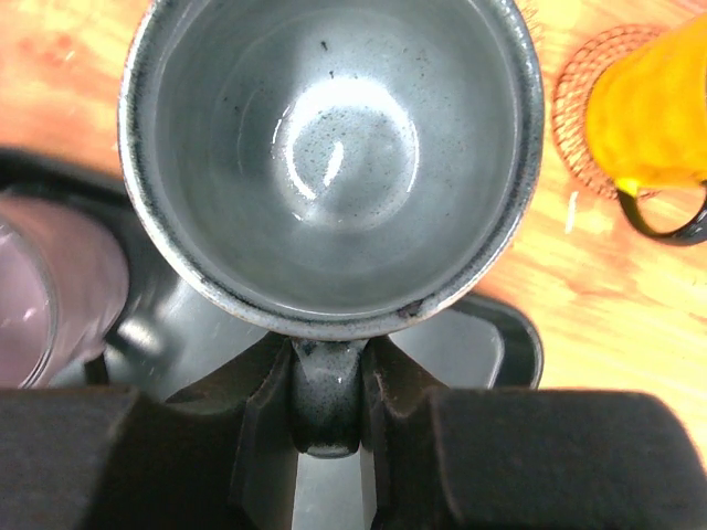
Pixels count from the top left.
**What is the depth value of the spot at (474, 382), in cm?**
The spot at (474, 382) sits about 27.7 centimetres away.

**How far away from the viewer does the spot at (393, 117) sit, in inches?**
Roughly 4.8 inches.

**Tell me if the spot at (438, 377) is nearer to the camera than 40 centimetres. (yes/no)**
yes

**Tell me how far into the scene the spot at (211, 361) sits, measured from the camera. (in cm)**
About 25.4 centimetres.

